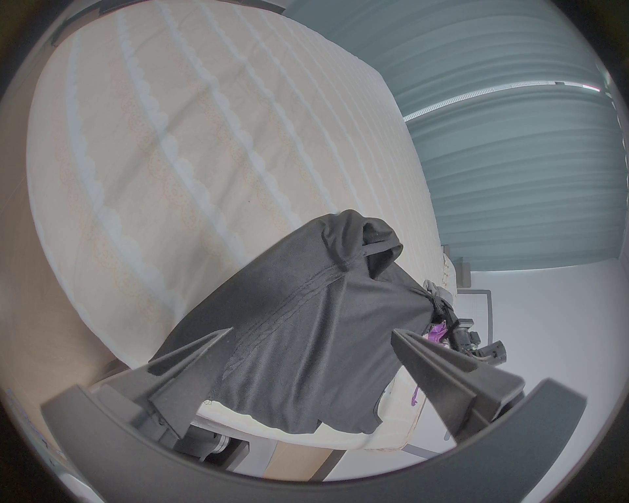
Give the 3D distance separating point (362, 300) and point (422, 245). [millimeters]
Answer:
552
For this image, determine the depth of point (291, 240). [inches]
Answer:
7.5
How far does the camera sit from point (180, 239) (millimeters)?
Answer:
118
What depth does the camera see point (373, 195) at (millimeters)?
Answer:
353
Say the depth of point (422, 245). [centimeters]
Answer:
66.3
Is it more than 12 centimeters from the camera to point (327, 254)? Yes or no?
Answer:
Yes
